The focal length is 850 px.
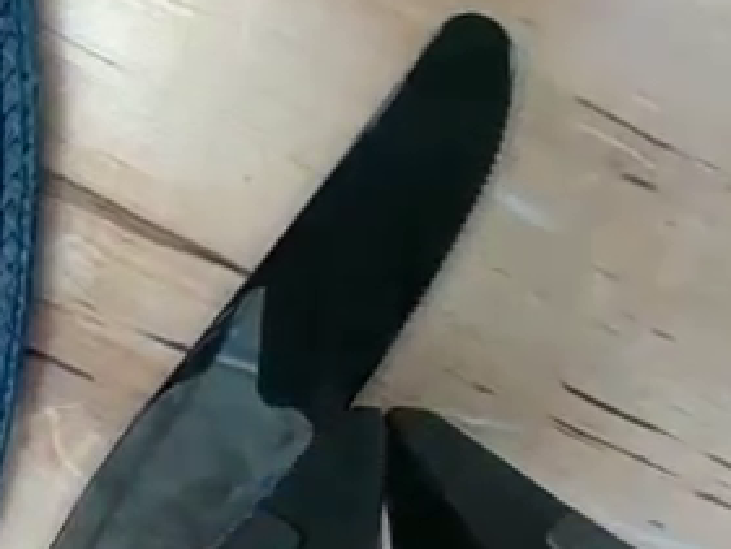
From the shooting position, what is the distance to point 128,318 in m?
0.099

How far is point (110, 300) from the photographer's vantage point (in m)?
0.098

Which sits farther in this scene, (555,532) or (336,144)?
(336,144)

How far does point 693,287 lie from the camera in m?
0.093

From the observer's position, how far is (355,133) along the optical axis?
0.091 meters

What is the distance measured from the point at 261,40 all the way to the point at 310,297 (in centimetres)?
2.9

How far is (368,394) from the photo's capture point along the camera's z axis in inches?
3.94

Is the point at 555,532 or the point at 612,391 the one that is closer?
the point at 555,532

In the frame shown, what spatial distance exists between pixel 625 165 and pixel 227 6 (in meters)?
0.045

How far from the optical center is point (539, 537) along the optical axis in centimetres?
6.9

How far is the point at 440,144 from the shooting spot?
0.298 feet

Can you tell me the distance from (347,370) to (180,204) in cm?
2.7

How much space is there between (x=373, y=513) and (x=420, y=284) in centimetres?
3.1

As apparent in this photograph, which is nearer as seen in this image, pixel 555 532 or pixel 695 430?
pixel 555 532

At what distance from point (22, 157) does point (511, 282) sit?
5.7 cm

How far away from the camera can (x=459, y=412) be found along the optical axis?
0.100 meters

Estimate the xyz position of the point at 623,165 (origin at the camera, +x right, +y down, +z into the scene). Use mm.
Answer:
(27, -11, 90)

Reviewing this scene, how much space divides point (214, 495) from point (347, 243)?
0.121 ft

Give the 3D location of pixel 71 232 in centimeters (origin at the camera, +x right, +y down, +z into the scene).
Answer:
(-3.5, -0.5, 9.6)

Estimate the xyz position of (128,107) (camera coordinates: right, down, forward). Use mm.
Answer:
(-27, -19, 92)

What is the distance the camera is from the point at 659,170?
0.296 feet
